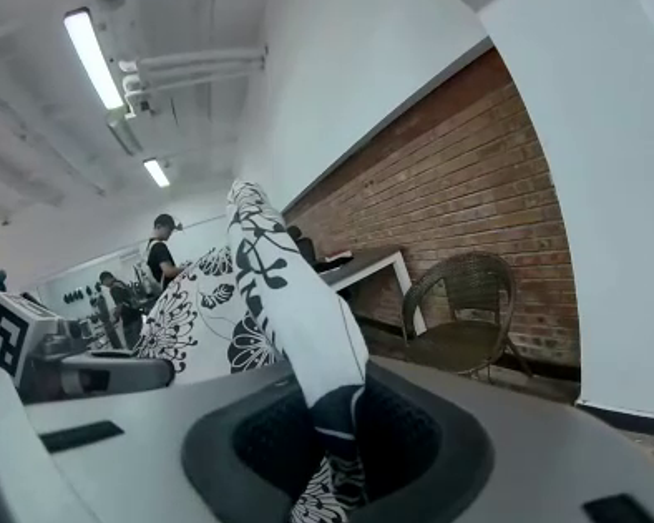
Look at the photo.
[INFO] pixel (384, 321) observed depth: 2.15 meters
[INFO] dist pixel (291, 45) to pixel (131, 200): 4.83 meters
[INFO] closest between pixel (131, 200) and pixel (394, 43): pixel (394, 43)
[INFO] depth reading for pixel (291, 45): 1.53 meters
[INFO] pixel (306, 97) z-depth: 1.64 meters
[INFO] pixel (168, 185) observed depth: 4.78 meters
